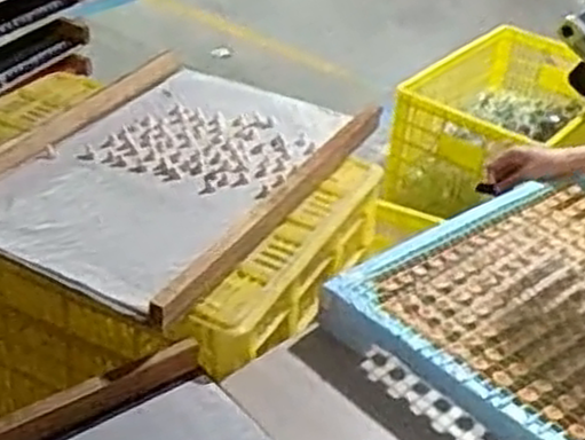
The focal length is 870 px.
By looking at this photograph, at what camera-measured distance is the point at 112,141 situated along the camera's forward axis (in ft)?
4.05

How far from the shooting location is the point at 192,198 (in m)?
1.16

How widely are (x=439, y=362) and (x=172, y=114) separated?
23.10 inches

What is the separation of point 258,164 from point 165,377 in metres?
0.38

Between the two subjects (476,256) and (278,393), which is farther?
(476,256)

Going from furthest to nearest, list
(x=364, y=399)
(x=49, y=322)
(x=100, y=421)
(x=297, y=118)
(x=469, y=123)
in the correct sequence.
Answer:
(x=469, y=123), (x=297, y=118), (x=49, y=322), (x=364, y=399), (x=100, y=421)

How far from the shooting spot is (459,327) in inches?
41.07

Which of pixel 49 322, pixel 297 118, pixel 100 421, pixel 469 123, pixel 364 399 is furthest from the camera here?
pixel 469 123

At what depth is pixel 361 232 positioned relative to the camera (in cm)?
129.4

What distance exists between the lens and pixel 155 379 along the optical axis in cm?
95.8

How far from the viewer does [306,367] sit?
3.398ft

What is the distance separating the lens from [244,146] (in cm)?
127.2

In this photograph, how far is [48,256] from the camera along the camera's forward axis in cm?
102.4

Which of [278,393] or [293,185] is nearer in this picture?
[278,393]

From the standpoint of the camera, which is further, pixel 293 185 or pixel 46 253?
pixel 293 185

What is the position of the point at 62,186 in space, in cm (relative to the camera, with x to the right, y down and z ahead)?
(-30.6, -4.5, 115.0)

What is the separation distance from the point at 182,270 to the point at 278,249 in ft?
0.57

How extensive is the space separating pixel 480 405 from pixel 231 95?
668mm

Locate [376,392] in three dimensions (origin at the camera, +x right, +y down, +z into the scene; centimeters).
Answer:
(9.7, 20.0, 101.5)

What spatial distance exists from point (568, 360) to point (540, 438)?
159 millimetres

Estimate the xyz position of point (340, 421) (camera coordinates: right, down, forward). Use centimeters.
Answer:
(5.4, 22.4, 97.6)

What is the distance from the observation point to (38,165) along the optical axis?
3.851 ft

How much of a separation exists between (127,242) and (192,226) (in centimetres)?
8.5
